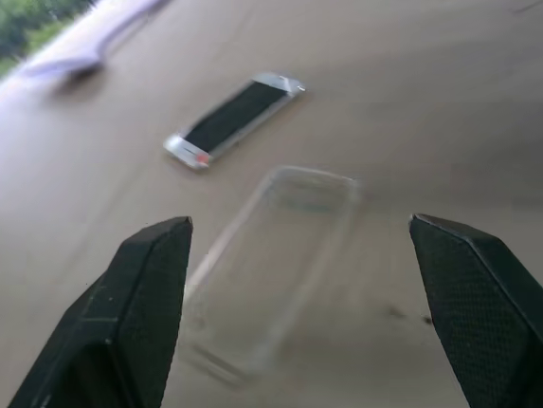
Nearer to camera: the phone at (x=234, y=119), or the case at (x=274, y=260)?
Answer: the case
I want to know how far the case at (x=274, y=260) is from the phone at (x=234, y=119).
Answer: 135 mm
From this vantage point, how far off is the spot at (x=280, y=302)?
Answer: 180 mm
Would you say the spot at (x=203, y=55) sits under 200 mm away from the camera? Return a boolean.
Answer: false
I'd like the distance from the camera to the spot at (x=159, y=23).
Answer: 511 mm
